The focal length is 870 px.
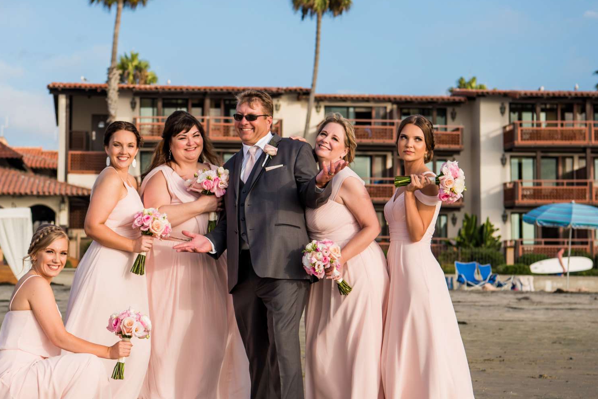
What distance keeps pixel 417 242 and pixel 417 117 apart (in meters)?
0.84

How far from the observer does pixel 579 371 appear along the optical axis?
10.3 metres

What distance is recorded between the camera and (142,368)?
18.7 ft

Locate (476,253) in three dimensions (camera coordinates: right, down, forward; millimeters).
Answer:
(7326, 2228, 36884)

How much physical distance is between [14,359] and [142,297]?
1.02 meters

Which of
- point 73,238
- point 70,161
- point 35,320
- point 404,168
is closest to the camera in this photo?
point 35,320

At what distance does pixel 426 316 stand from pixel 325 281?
700 millimetres

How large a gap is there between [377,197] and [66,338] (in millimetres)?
38831

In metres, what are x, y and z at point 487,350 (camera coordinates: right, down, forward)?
(2.60, 2.09, 12.35)

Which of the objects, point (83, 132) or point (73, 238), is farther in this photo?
point (83, 132)

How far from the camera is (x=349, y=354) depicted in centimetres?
570

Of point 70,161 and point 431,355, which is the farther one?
point 70,161

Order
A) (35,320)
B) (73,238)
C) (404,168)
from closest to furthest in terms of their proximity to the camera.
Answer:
(35,320) < (404,168) < (73,238)

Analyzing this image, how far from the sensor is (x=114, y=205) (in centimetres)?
576

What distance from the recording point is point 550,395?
817 cm

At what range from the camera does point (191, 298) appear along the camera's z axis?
5.96 m

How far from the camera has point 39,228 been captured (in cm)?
536

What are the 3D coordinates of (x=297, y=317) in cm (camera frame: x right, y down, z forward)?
(-1, 76, 565)

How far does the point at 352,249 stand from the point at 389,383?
887 millimetres

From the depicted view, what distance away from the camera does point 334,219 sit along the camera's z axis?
582cm

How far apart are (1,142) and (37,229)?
45.0 m

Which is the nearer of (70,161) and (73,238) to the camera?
(73,238)

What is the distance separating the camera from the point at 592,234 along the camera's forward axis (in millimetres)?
44870
